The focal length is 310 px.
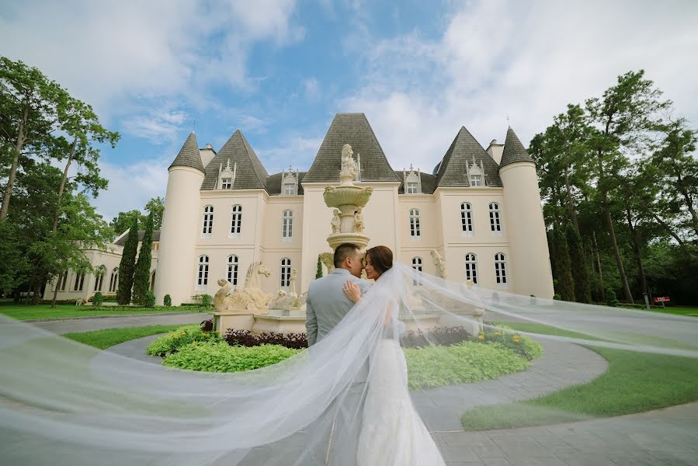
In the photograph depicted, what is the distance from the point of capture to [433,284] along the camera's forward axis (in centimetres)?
366

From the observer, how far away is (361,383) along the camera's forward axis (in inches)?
97.0

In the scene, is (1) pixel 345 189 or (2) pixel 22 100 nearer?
(1) pixel 345 189

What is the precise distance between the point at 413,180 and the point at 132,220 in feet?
140

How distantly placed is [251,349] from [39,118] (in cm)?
3510

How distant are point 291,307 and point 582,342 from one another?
9.23m

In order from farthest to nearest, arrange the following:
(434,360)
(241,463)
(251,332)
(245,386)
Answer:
(251,332), (434,360), (245,386), (241,463)

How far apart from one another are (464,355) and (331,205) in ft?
27.3

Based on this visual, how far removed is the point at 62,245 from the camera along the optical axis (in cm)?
2469

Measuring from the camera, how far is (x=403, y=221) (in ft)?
92.9

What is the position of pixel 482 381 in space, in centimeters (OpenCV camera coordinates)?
(153, 170, 357)

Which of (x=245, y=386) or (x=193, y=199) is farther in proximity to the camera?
(x=193, y=199)

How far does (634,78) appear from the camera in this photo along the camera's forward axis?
88.3 ft

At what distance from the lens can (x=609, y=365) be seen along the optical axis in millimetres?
2832

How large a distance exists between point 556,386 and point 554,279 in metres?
30.8

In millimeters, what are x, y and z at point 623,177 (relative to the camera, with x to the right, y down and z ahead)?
(22782, -4615, 25969)

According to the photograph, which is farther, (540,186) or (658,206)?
(540,186)

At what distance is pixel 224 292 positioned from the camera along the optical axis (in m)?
9.79

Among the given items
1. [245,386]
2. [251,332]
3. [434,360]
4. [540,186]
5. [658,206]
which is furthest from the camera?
[540,186]

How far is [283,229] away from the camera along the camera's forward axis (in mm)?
28344

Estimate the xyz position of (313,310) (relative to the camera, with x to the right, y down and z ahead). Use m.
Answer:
(-0.33, 0.72, 2.91)

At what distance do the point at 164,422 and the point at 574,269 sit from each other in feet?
103

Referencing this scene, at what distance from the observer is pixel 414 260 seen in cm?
2772
